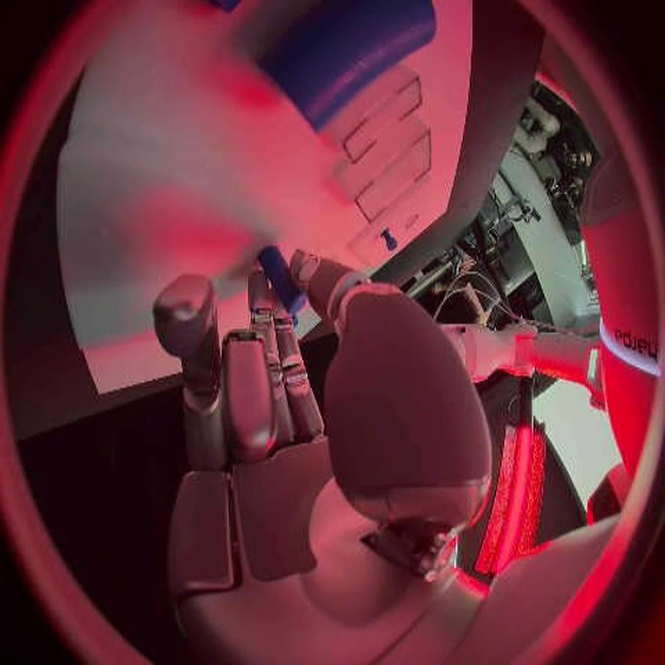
Q: How much further from the lens than the point at [349, 142] is the point at [384, 183]? Use a full sentence.
A: The depth gap between the point at [349, 142] and the farther point at [384, 183] is 34 mm.
Q: How much farther off is the point at [373, 244] than the point at [190, 204]? Use a full sentence.
A: In this image, the point at [373, 244] is behind the point at [190, 204] by roughly 152 mm.
Q: For this image, determine the depth of the peg at [281, 276]. Use a full sentence.
A: The depth of the peg at [281, 276] is 122 mm.
Q: how far away is the point at [205, 215] from the camera in this shot
Use a full sentence.
A: The point at [205, 215] lies at roughly 79 mm from the camera.
Q: How far does the point at [226, 214] lie from the point of view of this shot? Use a full sentence.
A: The estimated depth of the point at [226, 214] from the camera is 87 mm.
Q: Report the depth value at the point at [248, 171]. Use a full sentence.
A: The depth at the point at [248, 171] is 76 mm.
